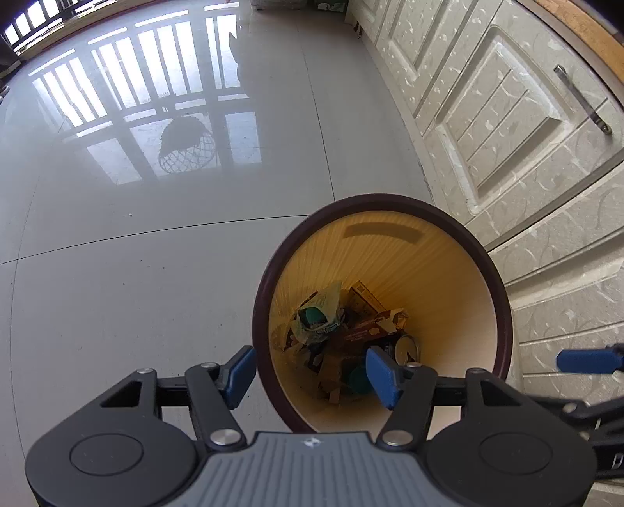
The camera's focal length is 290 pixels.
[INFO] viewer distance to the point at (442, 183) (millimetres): 502
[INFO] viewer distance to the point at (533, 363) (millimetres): 306
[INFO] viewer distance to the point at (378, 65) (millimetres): 688
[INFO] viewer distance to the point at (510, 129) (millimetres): 293
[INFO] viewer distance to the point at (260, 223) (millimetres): 525
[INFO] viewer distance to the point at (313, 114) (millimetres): 615
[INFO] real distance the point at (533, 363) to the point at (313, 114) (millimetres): 674
